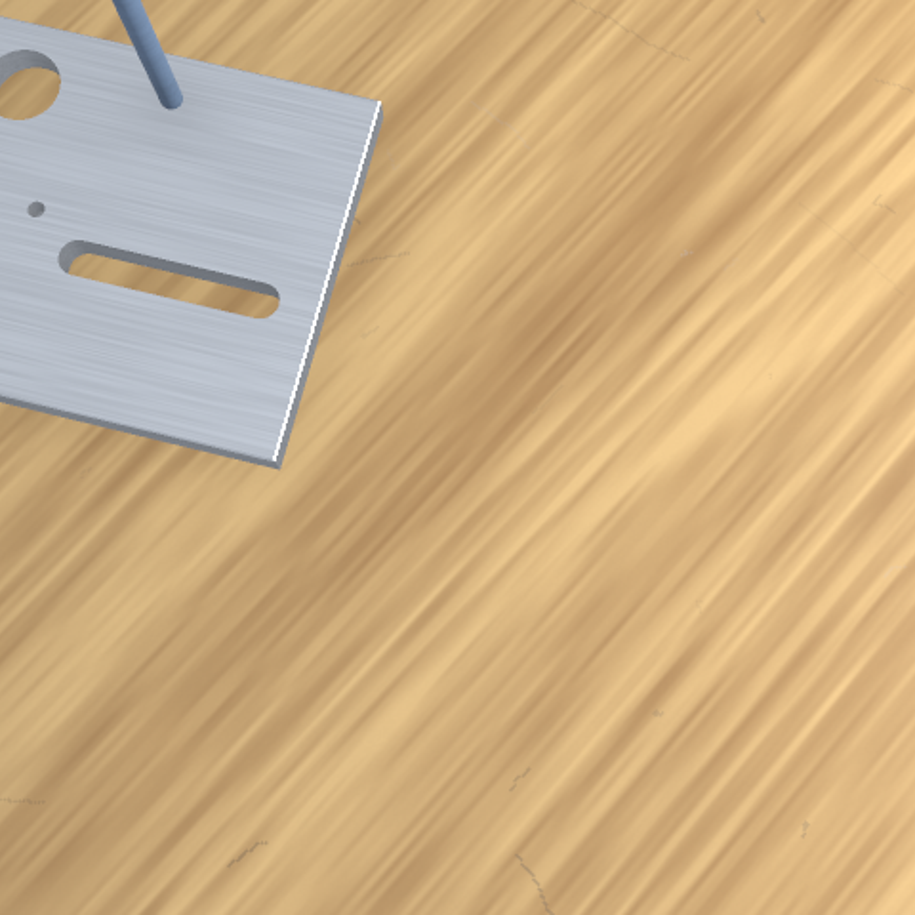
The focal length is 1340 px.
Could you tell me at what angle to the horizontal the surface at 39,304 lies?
Around 0°.
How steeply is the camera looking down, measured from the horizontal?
Around 76°.
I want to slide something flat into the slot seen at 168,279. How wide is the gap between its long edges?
Around 1 centimeter.
